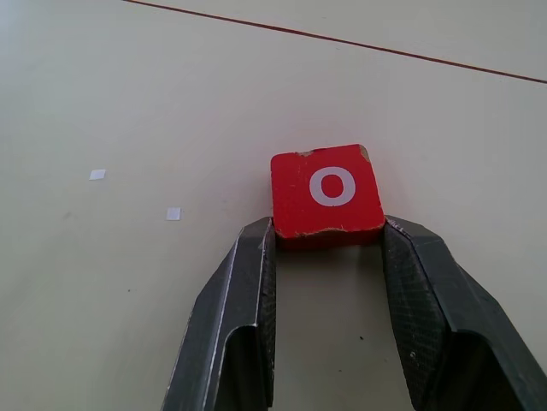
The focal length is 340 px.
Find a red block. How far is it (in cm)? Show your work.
Pixel: (327, 205)
Edge pixels: (274, 203), (376, 192)
Apparent size = √((376 - 274)² + (203 - 192)²) = 103 px
True size ≈ 3.0 cm
Depth = focal length · true size / apparent size = 340 · 3.0 / 103 = 9.9 cm
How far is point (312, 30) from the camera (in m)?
0.15
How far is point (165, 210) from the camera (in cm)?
11.1
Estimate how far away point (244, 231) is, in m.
0.09
